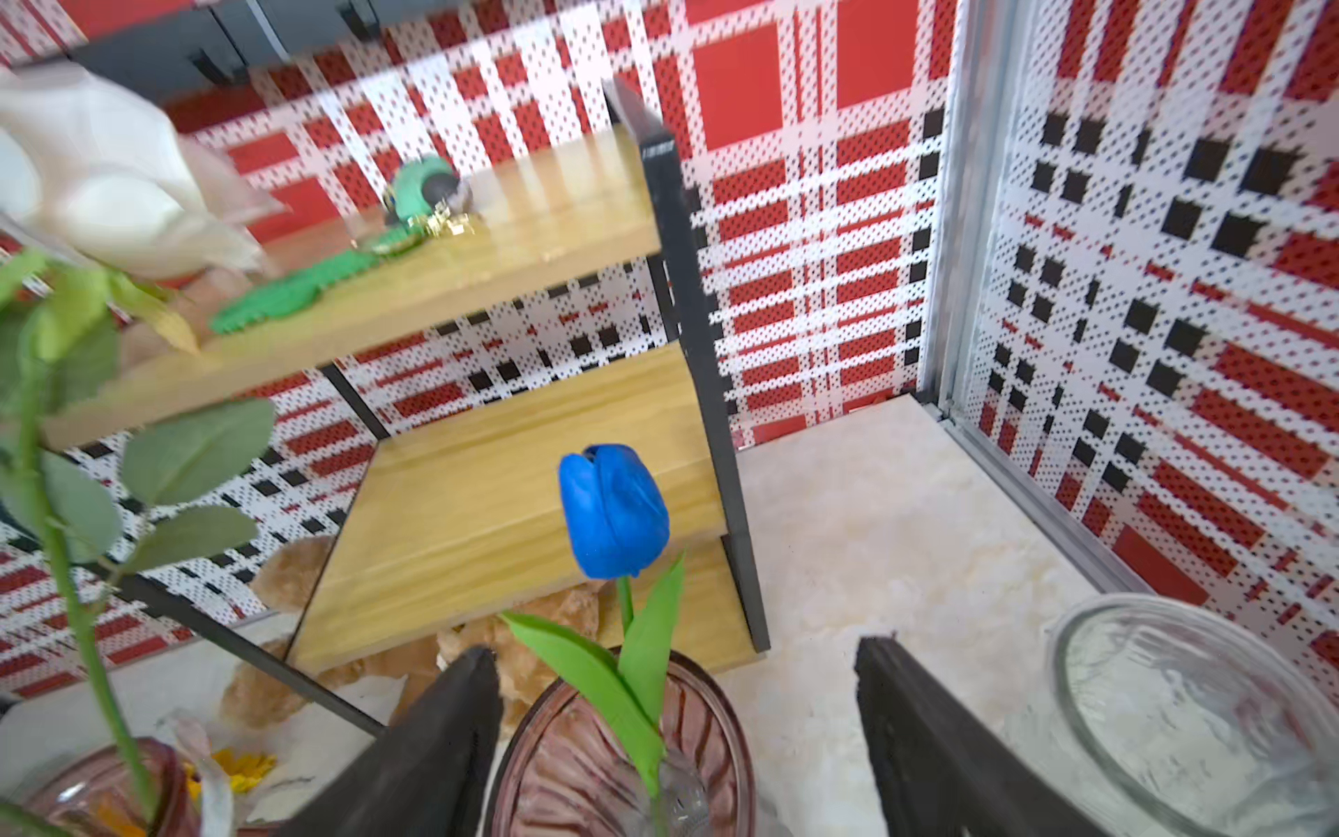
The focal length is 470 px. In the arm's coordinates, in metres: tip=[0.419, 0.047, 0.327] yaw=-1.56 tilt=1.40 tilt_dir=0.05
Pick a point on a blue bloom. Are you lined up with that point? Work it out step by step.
Blue bloom: pixel (616, 510)
Going straight down, the gripper lands at: (751, 828)
Offset right in the image ≈ -0.021 m
Offset up in the image ≈ 0.054 m
Image right, in the arm's axes = (cos(yaw), sin(yaw)) = (cos(-1.56), sin(-1.56)) = (0.011, -1.000)
Image up, in the arm's axes = (-sin(yaw), cos(yaw)) = (1.000, 0.011)
Move = offset right × image right + offset up × image up = -0.021 × (0.011, -1.000) + 0.054 × (1.000, 0.011) = (0.054, 0.022) m
Target = tip + move = (0.419, 0.047) + (0.054, 0.022) = (0.473, 0.069) m
Distance to move = √(0.054² + 0.022²) = 0.058 m
Lined up (within 0.02 m)? 0.058 ≥ 0.02, so no
